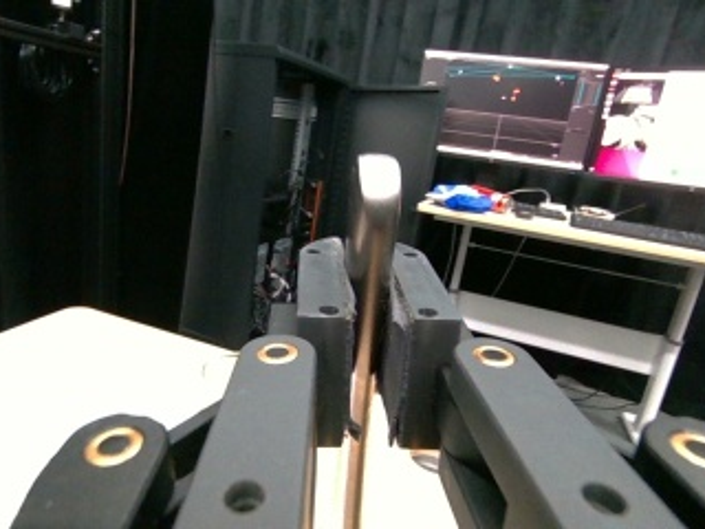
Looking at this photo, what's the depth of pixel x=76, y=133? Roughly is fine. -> It's roughly 4 ft from the lens.
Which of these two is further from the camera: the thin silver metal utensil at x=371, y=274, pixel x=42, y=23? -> Pixel x=42, y=23 is further away.
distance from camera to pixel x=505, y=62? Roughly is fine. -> I'd say 5 ft.
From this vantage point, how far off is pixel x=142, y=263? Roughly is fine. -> Around 5 ft.
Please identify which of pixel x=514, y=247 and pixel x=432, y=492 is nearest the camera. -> It looks like pixel x=432, y=492 is nearer.
